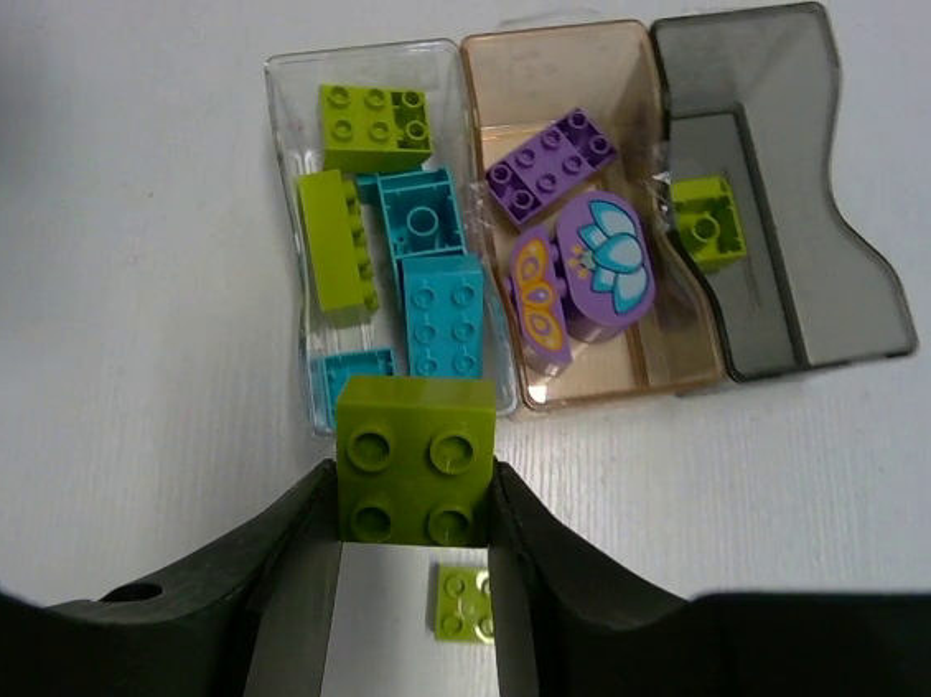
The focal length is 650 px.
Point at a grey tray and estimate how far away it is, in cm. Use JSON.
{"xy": [816, 264], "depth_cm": 30.2}
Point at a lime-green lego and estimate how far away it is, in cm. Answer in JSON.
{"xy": [414, 460], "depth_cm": 12.5}
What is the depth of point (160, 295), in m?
0.31
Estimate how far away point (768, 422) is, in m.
0.32
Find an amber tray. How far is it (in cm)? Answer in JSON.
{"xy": [641, 83], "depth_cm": 28.1}
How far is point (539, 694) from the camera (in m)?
0.07
